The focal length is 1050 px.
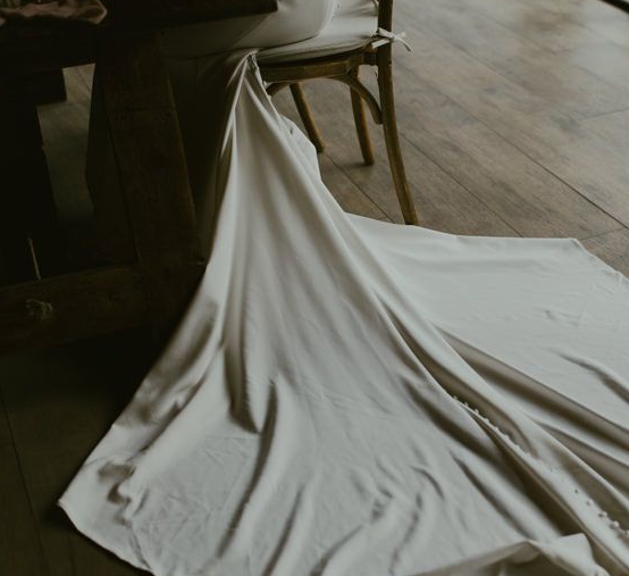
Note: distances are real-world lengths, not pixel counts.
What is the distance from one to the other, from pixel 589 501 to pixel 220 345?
2.32 feet

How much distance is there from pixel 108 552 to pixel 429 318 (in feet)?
2.46

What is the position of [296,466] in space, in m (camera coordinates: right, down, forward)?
(-0.03, 0.29, 1.72)

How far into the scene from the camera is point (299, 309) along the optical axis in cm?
192

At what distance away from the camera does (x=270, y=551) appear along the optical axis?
156 cm

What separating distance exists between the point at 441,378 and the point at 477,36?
2065mm

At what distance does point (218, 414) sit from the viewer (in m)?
1.83

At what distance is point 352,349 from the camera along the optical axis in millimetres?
1887

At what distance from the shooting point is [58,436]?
187cm

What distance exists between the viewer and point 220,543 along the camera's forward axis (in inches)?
62.3

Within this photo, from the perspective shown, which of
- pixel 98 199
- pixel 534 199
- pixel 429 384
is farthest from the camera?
pixel 534 199

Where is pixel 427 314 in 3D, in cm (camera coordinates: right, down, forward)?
(22, 5, 202)

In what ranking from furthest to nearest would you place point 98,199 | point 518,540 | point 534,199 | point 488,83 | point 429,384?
point 488,83
point 534,199
point 98,199
point 429,384
point 518,540

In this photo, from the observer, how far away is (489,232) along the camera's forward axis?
2.43 m

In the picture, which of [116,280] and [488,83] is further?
[488,83]

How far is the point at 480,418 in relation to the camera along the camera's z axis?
5.72ft

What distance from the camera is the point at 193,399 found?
71.8 inches

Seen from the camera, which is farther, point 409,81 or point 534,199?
point 409,81

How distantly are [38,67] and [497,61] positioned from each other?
2.02 meters

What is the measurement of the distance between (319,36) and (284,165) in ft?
1.28

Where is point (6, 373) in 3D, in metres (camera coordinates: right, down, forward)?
(-0.60, 0.16, 2.05)

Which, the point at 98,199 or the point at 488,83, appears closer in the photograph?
the point at 98,199

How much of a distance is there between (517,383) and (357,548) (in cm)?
47
